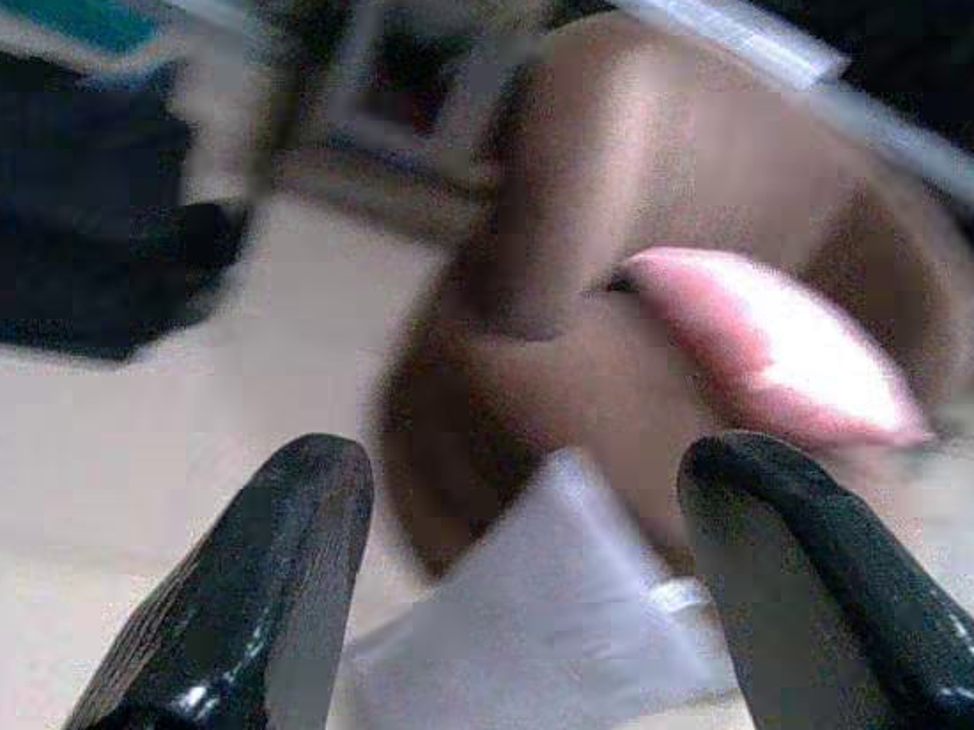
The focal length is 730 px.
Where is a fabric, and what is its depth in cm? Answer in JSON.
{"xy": [806, 378], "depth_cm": 80.4}
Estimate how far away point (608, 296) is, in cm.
106.7
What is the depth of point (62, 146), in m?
0.999
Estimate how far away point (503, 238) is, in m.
0.860
